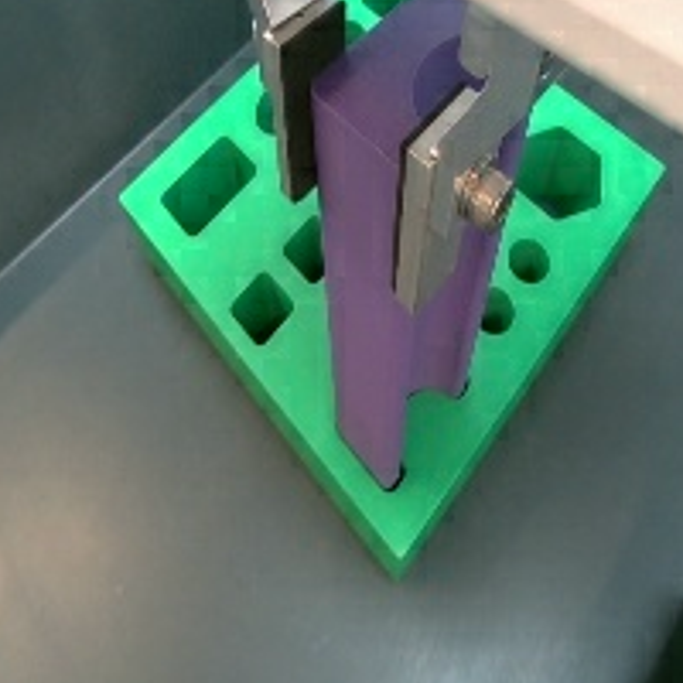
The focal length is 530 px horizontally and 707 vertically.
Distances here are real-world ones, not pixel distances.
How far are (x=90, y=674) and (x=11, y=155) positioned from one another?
0.247 metres

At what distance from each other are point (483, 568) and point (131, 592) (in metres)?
0.187

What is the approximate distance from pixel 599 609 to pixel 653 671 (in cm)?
3.0

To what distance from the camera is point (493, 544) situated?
11.17 inches

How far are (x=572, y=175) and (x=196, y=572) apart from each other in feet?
0.930

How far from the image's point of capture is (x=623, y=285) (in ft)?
1.096

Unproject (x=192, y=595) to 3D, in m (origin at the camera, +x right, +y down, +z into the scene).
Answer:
(-0.079, 0.101, 0.282)

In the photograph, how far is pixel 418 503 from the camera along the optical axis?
244 millimetres

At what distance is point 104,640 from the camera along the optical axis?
10.87 inches

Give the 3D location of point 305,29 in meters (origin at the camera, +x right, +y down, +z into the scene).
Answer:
(-0.008, -0.055, 0.123)

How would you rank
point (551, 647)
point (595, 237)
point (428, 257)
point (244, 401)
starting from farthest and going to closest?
1. point (244, 401)
2. point (595, 237)
3. point (551, 647)
4. point (428, 257)

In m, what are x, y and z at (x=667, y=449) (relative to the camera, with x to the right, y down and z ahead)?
(0.181, 0.045, 0.297)

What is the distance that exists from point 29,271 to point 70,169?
0.061m

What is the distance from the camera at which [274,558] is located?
28.7 cm

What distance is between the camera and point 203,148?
1.070ft

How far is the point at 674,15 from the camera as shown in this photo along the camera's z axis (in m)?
0.062

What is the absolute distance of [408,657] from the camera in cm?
26.7

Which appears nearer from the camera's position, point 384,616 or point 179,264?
point 384,616

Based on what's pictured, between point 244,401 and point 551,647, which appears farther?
point 244,401

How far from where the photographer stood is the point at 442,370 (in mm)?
225

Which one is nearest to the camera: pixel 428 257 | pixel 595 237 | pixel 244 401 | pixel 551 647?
pixel 428 257

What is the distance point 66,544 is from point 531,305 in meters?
0.271

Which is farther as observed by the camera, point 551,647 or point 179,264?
point 179,264
